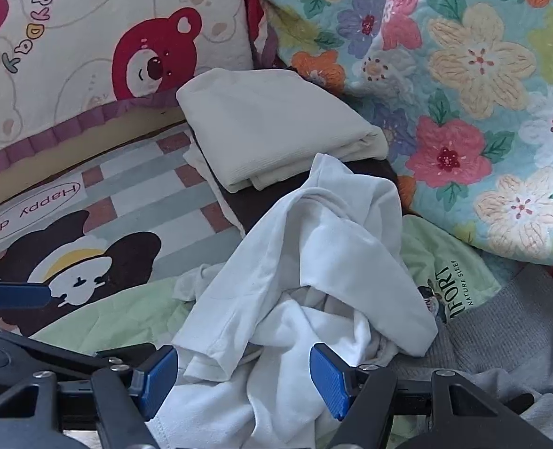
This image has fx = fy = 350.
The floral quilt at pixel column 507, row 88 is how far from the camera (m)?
I'd estimate 0.398 m.
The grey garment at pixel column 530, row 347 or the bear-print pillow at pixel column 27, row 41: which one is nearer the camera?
That's the grey garment.
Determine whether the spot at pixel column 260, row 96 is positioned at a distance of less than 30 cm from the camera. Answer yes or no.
no
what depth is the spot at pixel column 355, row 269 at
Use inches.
Maybe 12.4 in.
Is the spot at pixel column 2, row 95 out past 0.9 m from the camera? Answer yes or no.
no
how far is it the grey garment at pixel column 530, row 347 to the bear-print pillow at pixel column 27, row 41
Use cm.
Close to 93.2 cm.
